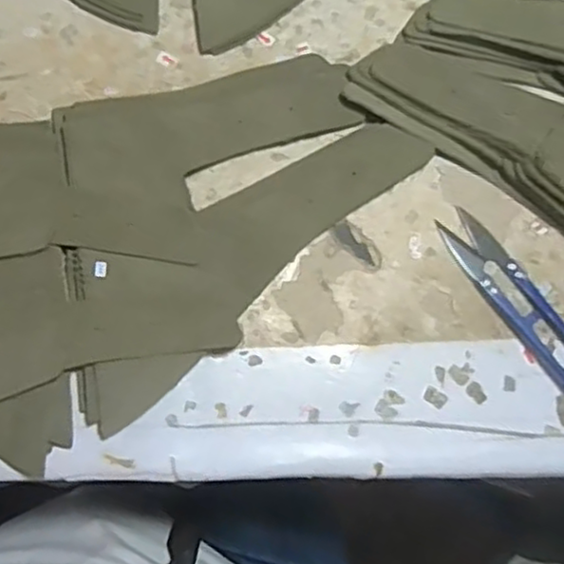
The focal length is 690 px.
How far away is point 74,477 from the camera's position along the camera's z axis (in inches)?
12.86

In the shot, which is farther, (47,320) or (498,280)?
(498,280)

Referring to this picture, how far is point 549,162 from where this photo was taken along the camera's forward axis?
0.361 meters

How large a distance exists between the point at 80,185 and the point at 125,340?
83 millimetres

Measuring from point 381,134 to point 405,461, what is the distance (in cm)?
16.3

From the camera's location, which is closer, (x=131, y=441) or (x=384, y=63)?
(x=131, y=441)

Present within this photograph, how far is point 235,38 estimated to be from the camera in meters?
0.375

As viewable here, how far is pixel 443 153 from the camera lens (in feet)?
1.240

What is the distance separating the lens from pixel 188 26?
1.239 ft

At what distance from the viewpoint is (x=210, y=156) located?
357 mm

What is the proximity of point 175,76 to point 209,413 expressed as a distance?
18.0cm

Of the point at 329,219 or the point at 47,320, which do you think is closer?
the point at 47,320

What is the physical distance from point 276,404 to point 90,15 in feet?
0.766

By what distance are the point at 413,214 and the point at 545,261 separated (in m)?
0.069

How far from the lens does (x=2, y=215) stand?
0.329 meters

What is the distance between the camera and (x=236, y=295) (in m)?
0.349

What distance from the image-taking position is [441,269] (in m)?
0.372

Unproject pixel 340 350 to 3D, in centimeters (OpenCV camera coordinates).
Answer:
(2.7, 3.3, 35.8)

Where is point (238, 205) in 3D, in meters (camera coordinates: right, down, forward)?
(-0.023, -0.040, 0.354)

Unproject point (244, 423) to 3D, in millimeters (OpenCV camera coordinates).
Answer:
(-20, 68, 347)

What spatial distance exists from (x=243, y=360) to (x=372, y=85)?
16.0 cm
